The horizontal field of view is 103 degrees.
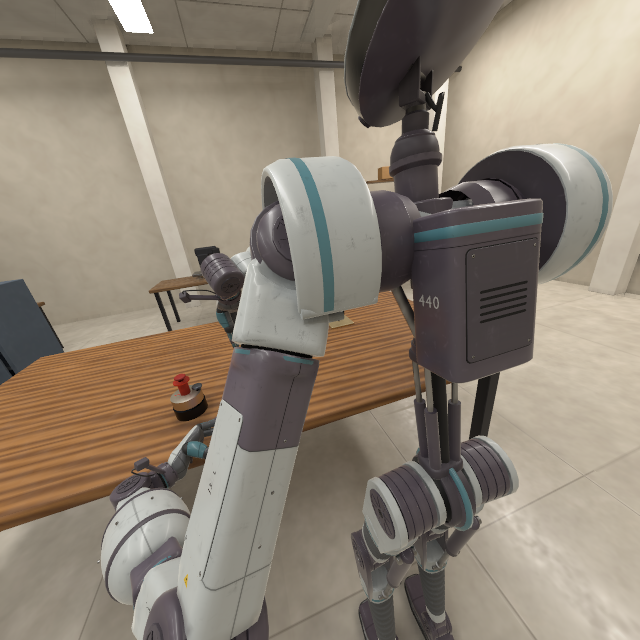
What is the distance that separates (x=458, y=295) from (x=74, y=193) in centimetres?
636.4

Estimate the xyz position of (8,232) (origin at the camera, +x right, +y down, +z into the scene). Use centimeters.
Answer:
(-526.4, -147.9, 427.6)

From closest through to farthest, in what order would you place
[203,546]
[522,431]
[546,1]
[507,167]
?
[203,546] < [507,167] < [522,431] < [546,1]

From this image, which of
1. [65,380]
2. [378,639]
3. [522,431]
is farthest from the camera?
[522,431]

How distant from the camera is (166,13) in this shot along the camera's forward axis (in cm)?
348.9

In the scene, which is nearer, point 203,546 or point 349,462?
point 203,546

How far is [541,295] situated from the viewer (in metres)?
3.69

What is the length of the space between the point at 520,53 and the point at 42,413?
6999mm

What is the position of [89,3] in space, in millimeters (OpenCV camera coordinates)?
(-2925, -4017, 3211)

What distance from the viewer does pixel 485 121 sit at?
476.0 centimetres

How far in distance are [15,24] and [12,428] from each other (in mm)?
5779

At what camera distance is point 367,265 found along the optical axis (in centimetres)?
26.8

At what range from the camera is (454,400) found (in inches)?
17.75

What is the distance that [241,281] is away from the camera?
62.6cm

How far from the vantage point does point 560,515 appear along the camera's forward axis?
3.921 feet

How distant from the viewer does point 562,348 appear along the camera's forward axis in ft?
7.96

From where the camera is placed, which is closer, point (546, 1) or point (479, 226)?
point (479, 226)

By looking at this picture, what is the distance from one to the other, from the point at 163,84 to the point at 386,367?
19.598 feet

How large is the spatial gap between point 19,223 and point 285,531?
6360 mm

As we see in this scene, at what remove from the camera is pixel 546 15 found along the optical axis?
3638 mm

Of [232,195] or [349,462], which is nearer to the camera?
[349,462]

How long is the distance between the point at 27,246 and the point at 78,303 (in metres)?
1.16

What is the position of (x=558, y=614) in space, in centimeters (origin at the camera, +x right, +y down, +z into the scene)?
(86.6, 106.9, 91.9)
